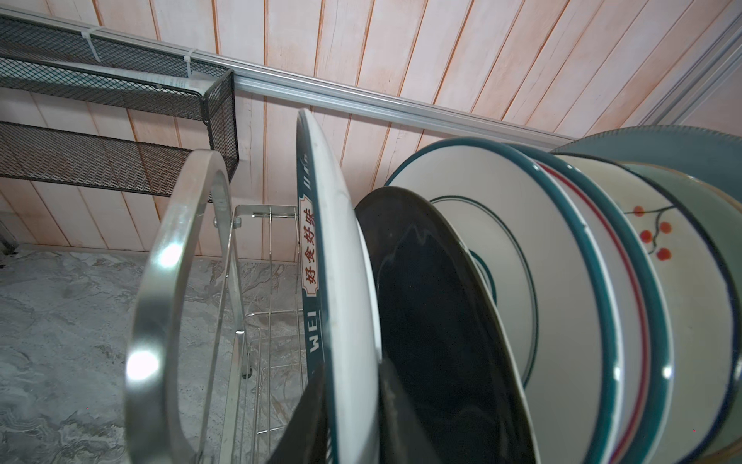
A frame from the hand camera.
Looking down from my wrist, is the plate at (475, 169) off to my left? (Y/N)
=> N.
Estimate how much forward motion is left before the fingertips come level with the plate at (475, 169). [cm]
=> Still 8.0 cm.
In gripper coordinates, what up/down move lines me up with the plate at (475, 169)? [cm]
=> It's 4.9 cm up.
